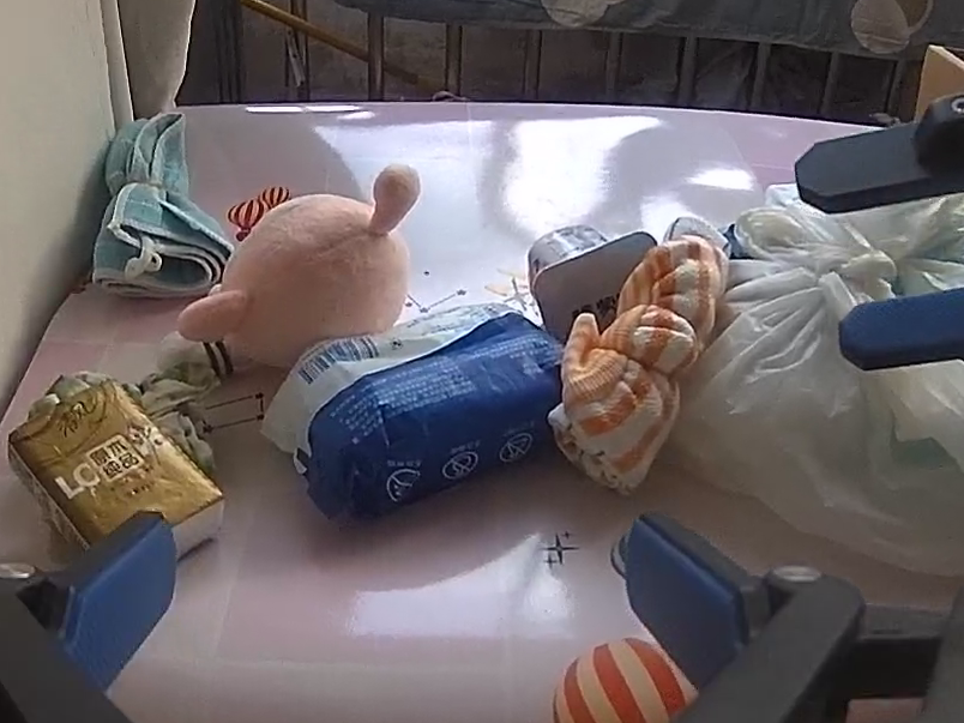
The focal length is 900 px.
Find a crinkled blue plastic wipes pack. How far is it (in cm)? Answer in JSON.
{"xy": [395, 417], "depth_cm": 32.7}
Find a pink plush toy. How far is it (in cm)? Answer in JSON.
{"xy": [321, 271], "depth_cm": 37.8}
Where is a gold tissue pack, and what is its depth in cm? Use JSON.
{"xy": [95, 461], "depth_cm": 31.0}
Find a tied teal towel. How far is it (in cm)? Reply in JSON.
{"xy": [162, 243], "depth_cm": 46.1}
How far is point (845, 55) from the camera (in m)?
1.50
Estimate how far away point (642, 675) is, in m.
0.26
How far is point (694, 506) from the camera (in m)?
0.33
